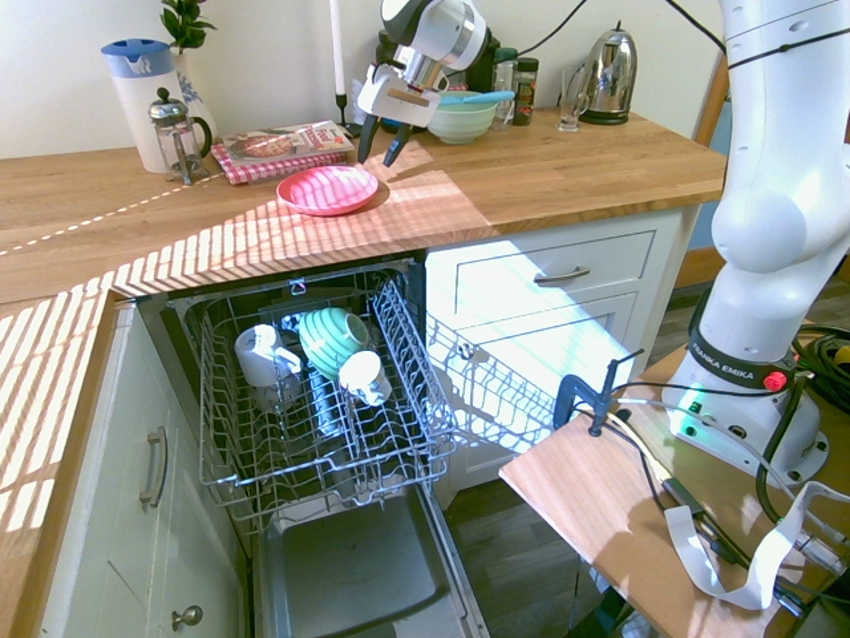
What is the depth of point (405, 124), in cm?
104.6
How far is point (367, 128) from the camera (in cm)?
97.9
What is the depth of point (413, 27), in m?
0.795
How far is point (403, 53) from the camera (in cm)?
92.7
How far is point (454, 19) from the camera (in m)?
0.815
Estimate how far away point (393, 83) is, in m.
0.925
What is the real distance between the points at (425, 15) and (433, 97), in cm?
25.3
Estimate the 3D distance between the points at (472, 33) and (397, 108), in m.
0.197
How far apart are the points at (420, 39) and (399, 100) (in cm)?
15.7
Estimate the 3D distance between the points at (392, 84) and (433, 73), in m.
0.083
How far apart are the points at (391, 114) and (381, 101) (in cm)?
4.4
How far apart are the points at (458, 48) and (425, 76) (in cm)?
11.2
